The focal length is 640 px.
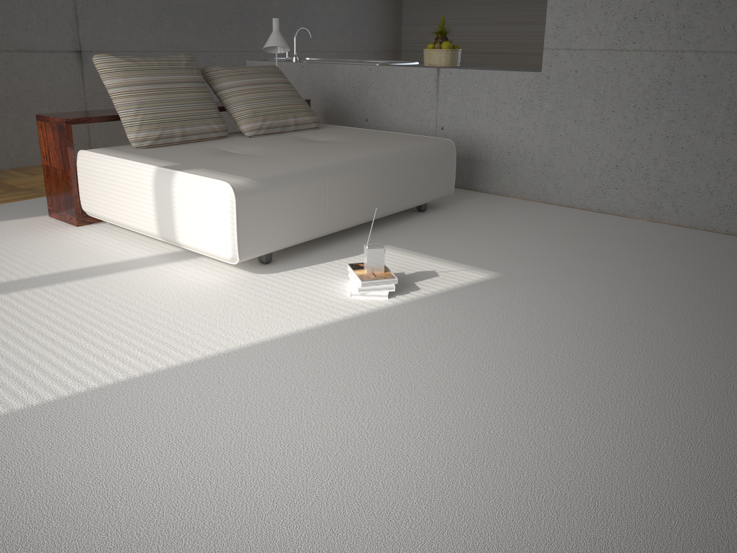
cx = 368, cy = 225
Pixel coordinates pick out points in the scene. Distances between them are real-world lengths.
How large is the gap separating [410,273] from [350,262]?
371mm

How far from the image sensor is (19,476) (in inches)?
71.8

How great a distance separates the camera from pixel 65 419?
2.10m

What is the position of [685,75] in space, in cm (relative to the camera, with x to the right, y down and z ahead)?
(213, -101, 427)

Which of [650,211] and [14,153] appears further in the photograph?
[14,153]

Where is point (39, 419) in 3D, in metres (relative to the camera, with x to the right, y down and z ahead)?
(-1.09, 0.64, 2.10)

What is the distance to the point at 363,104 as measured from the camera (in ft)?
19.9

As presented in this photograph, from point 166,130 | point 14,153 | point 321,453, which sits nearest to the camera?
point 321,453

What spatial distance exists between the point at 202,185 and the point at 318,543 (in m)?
2.15

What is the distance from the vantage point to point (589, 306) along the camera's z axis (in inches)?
121

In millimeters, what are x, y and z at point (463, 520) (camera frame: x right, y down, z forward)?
(251, 778, 1676)

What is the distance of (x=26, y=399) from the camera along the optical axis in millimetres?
2214

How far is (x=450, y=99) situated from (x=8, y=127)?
13.7ft

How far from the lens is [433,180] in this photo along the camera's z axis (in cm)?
462

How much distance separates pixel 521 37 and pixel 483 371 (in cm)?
772

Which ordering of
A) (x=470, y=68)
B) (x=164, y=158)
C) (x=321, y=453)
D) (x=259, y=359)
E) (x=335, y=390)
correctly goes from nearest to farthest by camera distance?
(x=321, y=453) → (x=335, y=390) → (x=259, y=359) → (x=164, y=158) → (x=470, y=68)

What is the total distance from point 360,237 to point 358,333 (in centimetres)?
140

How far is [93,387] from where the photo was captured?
90.4 inches

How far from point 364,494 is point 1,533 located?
933mm

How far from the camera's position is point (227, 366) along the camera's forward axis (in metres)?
2.45

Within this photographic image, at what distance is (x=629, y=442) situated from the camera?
2.02m

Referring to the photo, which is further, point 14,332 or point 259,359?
point 14,332

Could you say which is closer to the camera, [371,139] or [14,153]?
[371,139]
